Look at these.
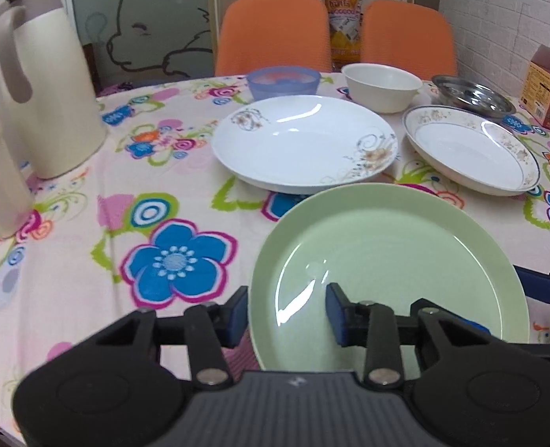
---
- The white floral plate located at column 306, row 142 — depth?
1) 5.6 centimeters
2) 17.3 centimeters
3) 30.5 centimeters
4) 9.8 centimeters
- 3)
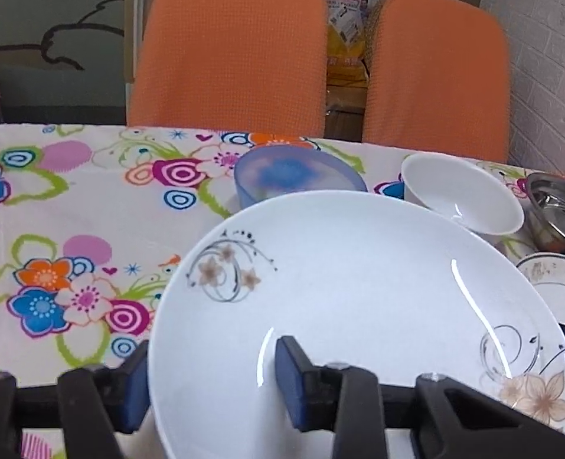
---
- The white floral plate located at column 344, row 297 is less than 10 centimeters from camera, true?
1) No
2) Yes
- 1)
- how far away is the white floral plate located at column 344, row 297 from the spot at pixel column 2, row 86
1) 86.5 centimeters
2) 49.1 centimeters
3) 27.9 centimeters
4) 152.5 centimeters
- 4)
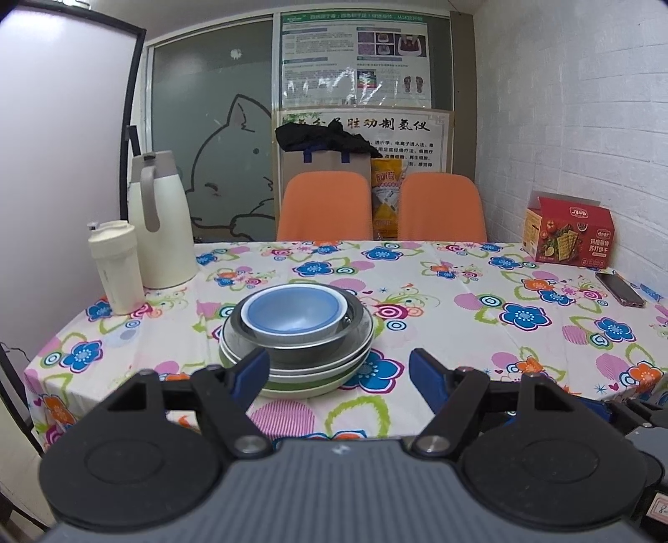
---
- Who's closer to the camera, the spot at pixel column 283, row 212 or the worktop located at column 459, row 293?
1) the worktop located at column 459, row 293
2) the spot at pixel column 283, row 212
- 1)
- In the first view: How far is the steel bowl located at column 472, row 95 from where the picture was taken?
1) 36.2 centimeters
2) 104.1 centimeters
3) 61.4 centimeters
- 1)
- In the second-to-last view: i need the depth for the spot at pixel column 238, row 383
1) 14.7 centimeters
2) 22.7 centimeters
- 1)
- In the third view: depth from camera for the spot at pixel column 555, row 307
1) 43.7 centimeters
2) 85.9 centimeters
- 1)
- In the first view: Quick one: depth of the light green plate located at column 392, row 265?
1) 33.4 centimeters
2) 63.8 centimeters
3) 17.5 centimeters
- 3)
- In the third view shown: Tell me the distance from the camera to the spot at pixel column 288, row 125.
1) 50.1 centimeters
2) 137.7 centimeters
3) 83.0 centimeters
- 2)
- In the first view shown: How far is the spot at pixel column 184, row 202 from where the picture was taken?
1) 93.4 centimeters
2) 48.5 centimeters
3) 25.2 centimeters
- 3)
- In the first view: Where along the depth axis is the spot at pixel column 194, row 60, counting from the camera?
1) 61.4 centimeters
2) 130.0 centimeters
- 2)
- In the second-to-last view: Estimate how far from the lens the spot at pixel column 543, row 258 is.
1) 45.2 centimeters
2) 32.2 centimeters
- 2)
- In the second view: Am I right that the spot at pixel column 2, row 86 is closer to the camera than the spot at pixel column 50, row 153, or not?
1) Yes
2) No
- 2)
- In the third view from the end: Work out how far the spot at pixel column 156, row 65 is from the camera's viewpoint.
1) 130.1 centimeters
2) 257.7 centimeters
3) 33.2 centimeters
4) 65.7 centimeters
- 1)
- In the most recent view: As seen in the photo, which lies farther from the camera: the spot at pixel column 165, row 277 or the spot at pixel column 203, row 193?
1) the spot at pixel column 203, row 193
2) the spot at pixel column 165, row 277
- 1)
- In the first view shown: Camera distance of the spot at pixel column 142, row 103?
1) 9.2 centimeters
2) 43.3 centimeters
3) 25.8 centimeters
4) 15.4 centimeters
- 2)
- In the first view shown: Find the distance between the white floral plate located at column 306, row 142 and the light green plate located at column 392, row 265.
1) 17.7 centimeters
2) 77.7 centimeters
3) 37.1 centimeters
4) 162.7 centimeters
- 1)
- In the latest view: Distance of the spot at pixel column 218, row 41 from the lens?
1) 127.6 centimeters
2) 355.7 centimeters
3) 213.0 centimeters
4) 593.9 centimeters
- 1)
